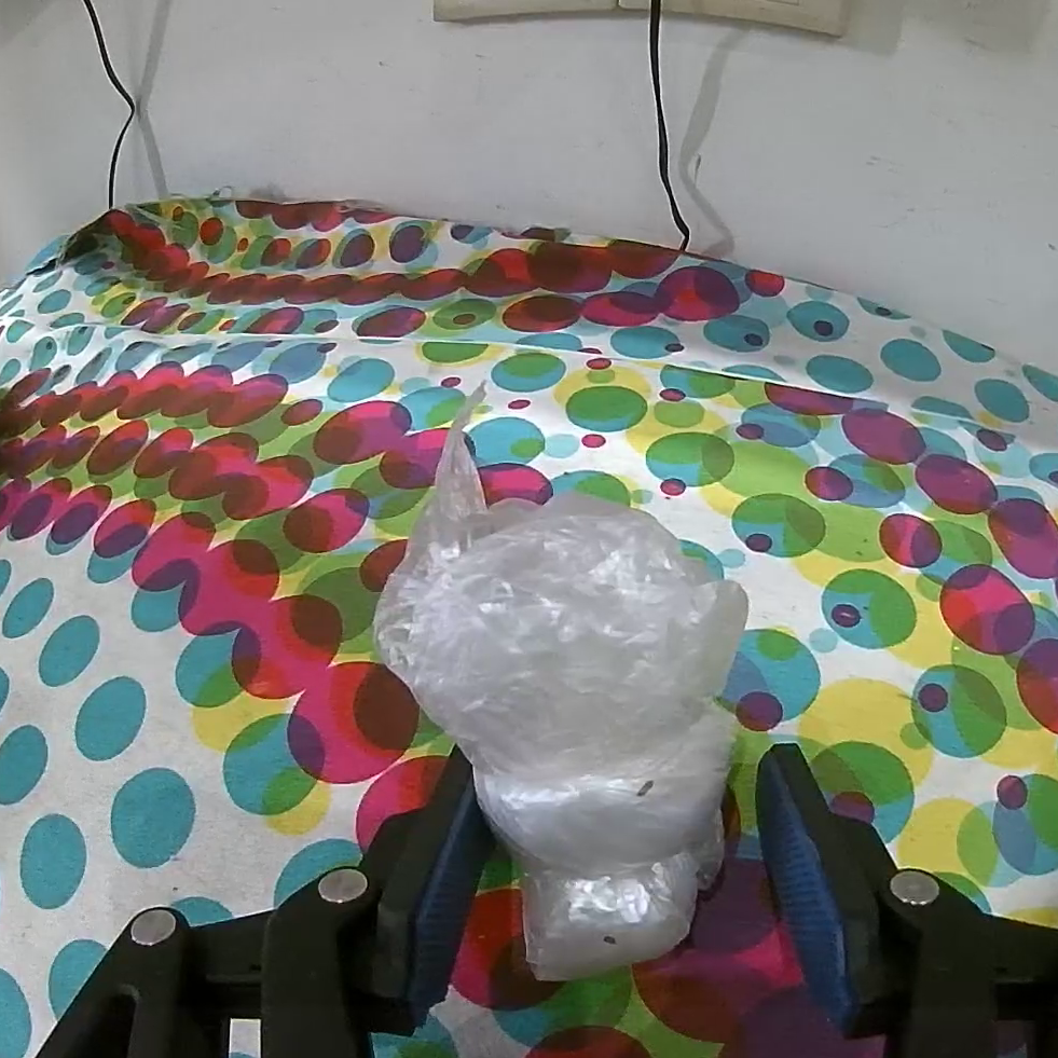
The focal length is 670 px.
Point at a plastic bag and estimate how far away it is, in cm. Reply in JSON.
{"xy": [560, 635], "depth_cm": 8.7}
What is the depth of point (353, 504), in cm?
17.5
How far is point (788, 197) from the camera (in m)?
0.23
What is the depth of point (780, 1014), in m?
0.10
